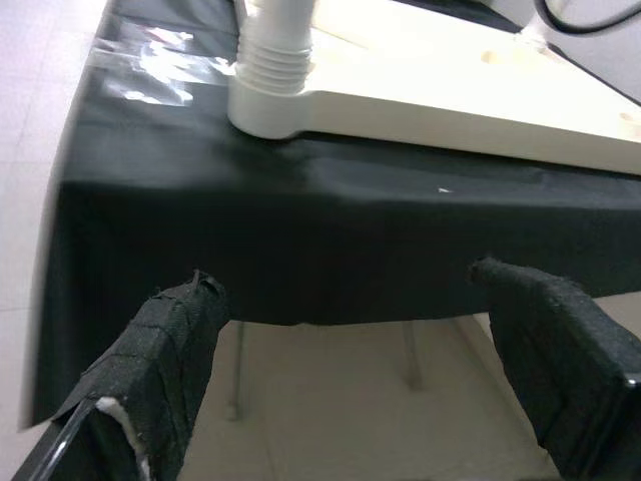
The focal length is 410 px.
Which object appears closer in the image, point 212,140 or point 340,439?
point 212,140

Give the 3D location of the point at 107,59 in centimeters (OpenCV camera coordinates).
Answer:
(-14.8, -12.2, 27.5)

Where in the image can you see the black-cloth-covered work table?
[301,229]

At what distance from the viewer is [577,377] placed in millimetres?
67

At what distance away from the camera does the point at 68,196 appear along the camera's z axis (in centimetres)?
18.4

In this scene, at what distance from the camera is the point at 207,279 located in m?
0.096

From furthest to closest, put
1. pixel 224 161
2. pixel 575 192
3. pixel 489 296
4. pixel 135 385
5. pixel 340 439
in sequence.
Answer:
pixel 340 439, pixel 575 192, pixel 224 161, pixel 489 296, pixel 135 385

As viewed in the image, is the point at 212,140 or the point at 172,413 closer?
the point at 172,413

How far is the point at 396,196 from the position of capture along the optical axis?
0.238 m

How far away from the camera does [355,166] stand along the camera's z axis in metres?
0.250

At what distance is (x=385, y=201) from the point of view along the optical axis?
0.234 m

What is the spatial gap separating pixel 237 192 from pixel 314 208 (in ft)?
0.139

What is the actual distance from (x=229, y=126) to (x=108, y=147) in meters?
0.071

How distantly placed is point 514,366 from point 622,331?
0.91 inches

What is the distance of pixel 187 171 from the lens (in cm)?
20.6

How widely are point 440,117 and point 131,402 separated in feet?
0.882

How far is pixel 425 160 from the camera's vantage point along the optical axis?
282 mm

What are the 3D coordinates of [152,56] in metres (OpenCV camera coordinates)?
(-0.124, -0.132, 0.293)
